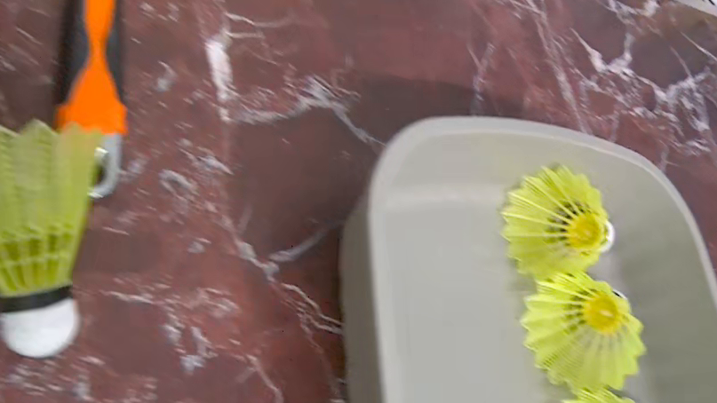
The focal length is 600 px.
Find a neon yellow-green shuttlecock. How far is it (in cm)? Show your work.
Position in the image: (556, 230)
Endpoints: (507, 239), (602, 204)
Apparent span = √((602 - 507)² + (239 - 204)²) = 101 px
True span ≈ 5.8 cm
Distance = focal length · true span / apparent span = 600 · 5.8 / 101 = 34.5 cm
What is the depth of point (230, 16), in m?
0.330
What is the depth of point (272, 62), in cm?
33.5
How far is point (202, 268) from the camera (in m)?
0.277
